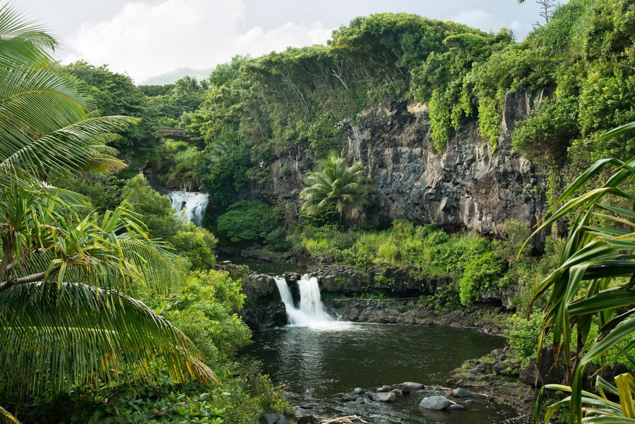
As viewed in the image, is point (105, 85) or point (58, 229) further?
point (105, 85)

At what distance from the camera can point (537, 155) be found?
17406mm

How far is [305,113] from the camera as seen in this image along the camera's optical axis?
34.3 metres

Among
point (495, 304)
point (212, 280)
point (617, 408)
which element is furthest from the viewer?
point (495, 304)

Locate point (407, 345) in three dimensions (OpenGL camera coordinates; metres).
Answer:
(3.11, -4.65, -16.62)

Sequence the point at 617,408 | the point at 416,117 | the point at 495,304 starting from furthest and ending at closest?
1. the point at 416,117
2. the point at 495,304
3. the point at 617,408

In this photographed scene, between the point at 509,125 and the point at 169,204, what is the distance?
1447 centimetres

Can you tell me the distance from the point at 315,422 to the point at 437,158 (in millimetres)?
17768

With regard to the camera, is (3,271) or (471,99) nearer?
(3,271)

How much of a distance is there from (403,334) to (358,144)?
49.8 feet

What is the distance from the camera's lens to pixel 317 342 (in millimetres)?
17156

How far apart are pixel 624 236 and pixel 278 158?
34014mm

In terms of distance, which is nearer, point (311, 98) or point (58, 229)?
point (58, 229)

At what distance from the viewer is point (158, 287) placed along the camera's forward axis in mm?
6496

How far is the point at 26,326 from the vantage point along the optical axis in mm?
4488

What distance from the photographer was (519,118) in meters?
19.0

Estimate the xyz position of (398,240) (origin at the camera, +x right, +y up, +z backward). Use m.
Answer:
(4.38, -1.55, -25.89)

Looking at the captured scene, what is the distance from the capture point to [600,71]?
576 inches

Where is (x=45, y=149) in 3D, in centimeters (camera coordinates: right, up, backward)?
(-291, 67, -512)

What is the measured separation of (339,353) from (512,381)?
17.9 feet

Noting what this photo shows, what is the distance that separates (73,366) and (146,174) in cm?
3218

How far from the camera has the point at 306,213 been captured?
31.7 m

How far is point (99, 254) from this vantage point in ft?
16.0
